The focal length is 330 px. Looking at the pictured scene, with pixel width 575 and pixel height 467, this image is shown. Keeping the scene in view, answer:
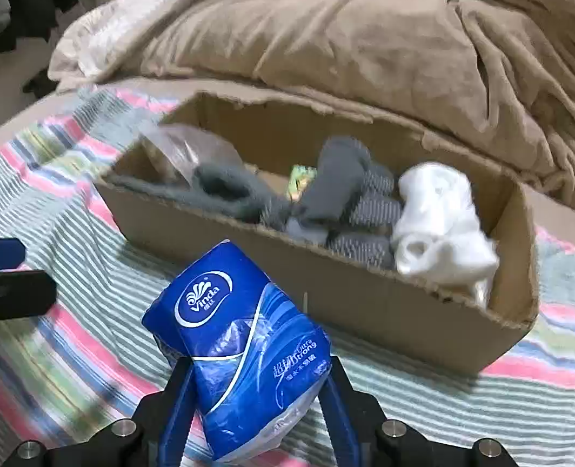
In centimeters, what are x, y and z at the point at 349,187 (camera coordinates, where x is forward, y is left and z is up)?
(18.8, -3.6, 2.7)

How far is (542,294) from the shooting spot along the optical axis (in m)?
0.221

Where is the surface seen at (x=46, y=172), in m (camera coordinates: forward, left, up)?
(0.306, 0.272, 0.080)

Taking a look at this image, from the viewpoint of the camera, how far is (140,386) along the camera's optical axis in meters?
0.169

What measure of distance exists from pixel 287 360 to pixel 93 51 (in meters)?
0.768

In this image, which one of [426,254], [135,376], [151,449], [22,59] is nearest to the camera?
[151,449]

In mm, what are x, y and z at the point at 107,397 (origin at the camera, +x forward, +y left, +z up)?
(165, 110, -99)

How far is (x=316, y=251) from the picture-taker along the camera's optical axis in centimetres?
13.8

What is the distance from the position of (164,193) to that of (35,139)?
0.297m

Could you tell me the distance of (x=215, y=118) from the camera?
0.262 m

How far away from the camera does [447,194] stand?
16.6 cm

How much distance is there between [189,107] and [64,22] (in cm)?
169.1

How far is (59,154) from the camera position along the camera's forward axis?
32.9cm

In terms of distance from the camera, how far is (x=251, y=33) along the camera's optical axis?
0.437 m

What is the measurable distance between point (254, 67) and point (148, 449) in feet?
1.684

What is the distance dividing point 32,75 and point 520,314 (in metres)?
2.021

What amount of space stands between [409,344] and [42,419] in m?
0.230

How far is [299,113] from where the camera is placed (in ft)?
0.771

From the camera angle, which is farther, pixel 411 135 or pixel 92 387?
pixel 411 135

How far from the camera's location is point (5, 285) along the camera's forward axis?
0.296 ft

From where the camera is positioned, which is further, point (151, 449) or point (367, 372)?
point (367, 372)

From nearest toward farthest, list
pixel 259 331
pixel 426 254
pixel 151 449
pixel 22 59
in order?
pixel 151 449, pixel 259 331, pixel 426 254, pixel 22 59
